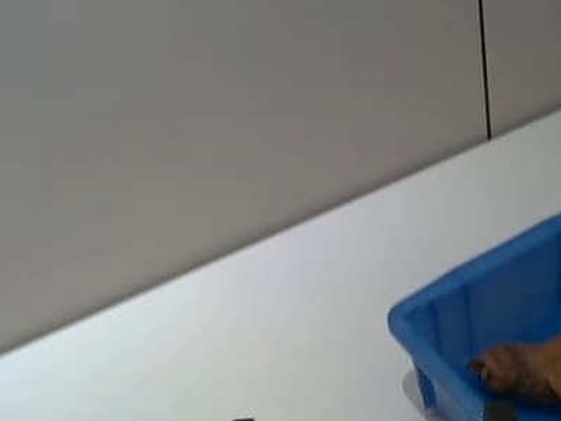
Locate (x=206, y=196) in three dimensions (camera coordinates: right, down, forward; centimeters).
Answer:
(-6.3, -1.2, 50.4)

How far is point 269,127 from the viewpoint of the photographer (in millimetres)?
496

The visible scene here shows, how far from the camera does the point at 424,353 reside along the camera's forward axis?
0.902 ft

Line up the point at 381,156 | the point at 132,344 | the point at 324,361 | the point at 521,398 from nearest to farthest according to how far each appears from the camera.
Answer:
1. the point at 521,398
2. the point at 324,361
3. the point at 132,344
4. the point at 381,156

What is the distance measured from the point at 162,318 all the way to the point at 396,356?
19.6 centimetres

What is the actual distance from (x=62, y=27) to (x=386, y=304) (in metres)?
0.300

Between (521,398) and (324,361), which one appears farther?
(324,361)

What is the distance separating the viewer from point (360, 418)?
337 mm

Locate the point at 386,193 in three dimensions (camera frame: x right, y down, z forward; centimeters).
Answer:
(10.1, -1.6, 53.1)

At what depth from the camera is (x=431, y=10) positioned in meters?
0.495

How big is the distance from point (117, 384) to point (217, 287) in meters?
0.109

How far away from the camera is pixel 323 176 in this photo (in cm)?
53.3

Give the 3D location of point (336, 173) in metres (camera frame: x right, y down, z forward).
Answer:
(0.054, -0.035, 0.537)

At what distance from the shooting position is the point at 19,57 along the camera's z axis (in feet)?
1.359

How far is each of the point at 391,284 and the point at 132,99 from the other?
0.245 m

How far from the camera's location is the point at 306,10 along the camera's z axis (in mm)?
461

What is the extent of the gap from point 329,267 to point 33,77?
0.844 feet

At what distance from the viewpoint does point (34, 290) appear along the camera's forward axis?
486 millimetres

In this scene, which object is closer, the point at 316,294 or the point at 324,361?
the point at 324,361

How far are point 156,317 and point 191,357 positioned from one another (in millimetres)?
62

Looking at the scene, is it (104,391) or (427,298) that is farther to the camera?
(104,391)

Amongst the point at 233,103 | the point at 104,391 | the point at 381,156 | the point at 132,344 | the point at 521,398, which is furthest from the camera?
the point at 381,156

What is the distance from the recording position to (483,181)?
0.507 meters
